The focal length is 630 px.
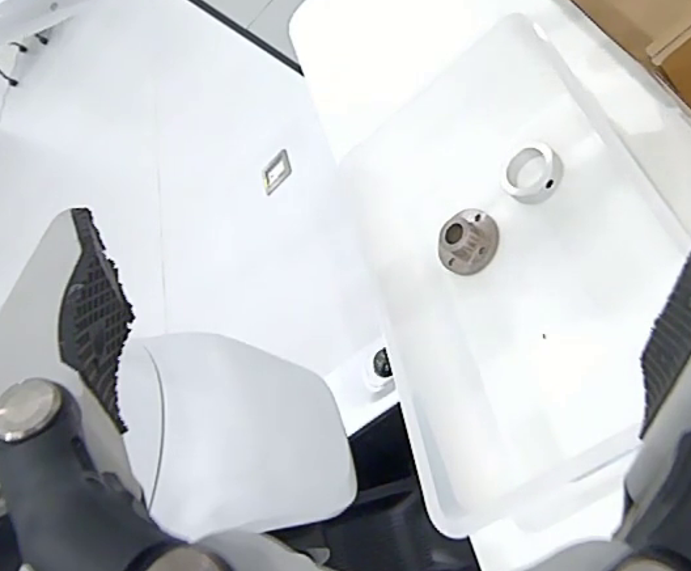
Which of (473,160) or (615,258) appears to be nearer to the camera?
(615,258)

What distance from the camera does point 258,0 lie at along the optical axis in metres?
1.117

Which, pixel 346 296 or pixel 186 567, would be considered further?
pixel 346 296

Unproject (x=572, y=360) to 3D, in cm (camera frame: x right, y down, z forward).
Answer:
(14.8, 5.3, 43.0)

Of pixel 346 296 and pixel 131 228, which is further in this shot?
pixel 131 228

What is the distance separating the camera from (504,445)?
0.453m

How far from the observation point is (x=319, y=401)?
63.9 centimetres

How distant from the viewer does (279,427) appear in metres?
0.558

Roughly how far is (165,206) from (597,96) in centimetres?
271.2

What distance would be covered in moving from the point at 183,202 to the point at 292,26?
2.027 m

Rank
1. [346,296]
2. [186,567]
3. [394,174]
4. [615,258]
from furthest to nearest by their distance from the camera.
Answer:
[346,296] > [394,174] > [615,258] > [186,567]

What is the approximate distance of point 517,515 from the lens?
0.431 meters

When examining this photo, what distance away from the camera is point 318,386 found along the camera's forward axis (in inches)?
25.78

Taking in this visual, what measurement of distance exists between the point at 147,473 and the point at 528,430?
263mm

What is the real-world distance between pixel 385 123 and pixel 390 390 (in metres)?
0.460

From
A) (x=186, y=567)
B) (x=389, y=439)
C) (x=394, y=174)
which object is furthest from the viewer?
(x=389, y=439)

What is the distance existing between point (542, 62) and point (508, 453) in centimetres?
32.1

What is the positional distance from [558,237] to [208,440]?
0.299 m

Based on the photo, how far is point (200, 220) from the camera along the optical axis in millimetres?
2664

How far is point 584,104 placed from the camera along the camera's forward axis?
18.56 inches

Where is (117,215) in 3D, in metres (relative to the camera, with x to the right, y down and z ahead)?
(-1.202, -0.362, 3.327)

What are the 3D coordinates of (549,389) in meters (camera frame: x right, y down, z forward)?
(0.134, 0.073, 0.438)

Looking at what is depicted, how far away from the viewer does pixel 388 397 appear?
0.966 m
